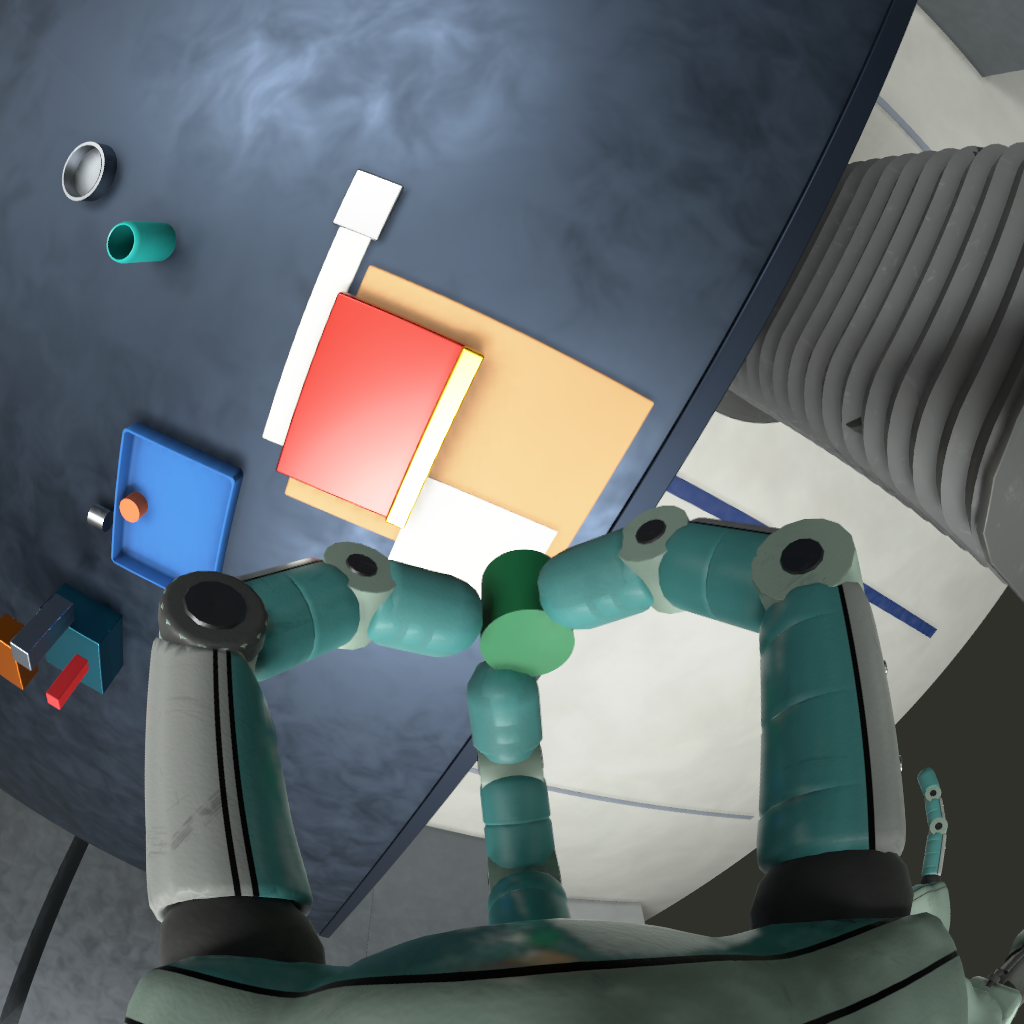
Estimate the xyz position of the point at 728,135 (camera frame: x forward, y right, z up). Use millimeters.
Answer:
(303, 165, 287)

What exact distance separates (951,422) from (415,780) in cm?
68.4

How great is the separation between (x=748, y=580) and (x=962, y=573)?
2342 mm

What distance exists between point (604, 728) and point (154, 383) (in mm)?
1751

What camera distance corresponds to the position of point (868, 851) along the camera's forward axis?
0.121 ft

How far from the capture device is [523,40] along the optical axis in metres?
0.269

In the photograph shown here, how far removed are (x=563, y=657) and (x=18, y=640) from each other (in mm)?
514

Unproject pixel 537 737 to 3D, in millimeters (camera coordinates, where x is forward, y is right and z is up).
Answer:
(124, 6, -57)

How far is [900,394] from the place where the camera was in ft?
1.206

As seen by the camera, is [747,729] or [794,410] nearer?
[794,410]

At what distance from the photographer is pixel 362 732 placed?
548 millimetres

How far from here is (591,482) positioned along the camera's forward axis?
0.420m

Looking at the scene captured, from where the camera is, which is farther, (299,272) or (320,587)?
(299,272)

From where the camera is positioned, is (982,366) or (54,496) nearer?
(982,366)

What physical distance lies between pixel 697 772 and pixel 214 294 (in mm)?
2263

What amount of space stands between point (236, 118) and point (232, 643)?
0.416m

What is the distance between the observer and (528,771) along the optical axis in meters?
0.122

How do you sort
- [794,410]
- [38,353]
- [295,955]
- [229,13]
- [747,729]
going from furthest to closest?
[747,729] → [794,410] → [38,353] → [229,13] → [295,955]

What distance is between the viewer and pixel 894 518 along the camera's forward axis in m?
1.425

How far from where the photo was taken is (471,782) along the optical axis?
1.850m

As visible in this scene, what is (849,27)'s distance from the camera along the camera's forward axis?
244mm

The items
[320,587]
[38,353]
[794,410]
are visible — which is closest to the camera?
[320,587]

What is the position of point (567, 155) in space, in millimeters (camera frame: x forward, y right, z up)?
(312, 40, 254)
